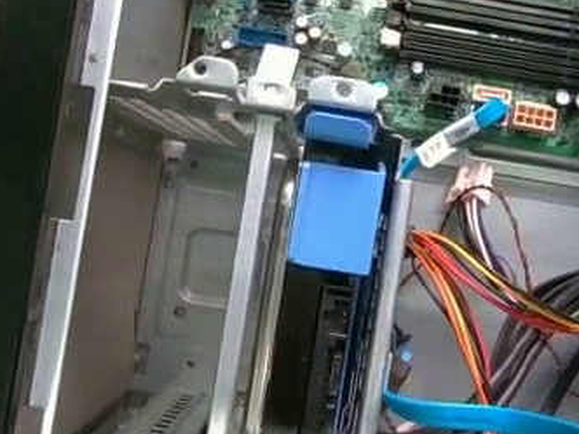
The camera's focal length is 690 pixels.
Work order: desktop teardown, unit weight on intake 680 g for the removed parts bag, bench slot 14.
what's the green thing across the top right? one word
Motherboard

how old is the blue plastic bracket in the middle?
Can't tell from a photo.

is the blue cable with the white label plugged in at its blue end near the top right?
No, that blue end is loose.

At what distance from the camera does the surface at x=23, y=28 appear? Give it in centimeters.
16.3

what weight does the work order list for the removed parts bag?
The work order lists 680 g for the removed parts bag.

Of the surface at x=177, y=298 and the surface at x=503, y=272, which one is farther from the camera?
surface at x=177, y=298

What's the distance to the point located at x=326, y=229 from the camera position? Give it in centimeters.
17.4

